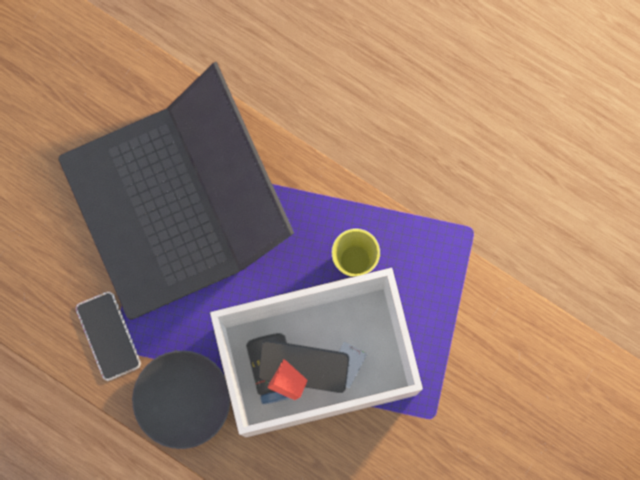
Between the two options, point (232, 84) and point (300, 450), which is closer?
point (300, 450)

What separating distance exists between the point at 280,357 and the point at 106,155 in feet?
1.579

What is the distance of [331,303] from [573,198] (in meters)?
0.916

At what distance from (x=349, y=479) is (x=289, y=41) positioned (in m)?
1.174

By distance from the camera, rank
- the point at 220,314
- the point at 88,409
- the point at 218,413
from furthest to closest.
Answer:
1. the point at 88,409
2. the point at 218,413
3. the point at 220,314

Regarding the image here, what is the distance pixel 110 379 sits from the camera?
3.014m

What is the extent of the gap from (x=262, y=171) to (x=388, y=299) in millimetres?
310

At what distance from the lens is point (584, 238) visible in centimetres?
374.5

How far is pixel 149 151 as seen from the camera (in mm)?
3059

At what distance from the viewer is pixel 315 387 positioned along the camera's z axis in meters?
2.926

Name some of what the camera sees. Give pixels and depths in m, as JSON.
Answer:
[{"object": "cup", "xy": [355, 252], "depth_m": 3.042}, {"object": "phone", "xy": [307, 363], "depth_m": 2.915}]

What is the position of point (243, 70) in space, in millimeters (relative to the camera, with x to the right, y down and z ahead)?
(-166, -367, 3798)

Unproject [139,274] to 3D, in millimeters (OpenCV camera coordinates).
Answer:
(-312, 60, 3032)

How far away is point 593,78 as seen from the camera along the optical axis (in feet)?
12.437

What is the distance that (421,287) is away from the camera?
303.7 cm

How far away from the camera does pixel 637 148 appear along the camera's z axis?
148.41 inches

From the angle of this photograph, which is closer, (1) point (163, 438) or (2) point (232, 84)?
(1) point (163, 438)

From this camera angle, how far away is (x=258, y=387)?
9.716 feet
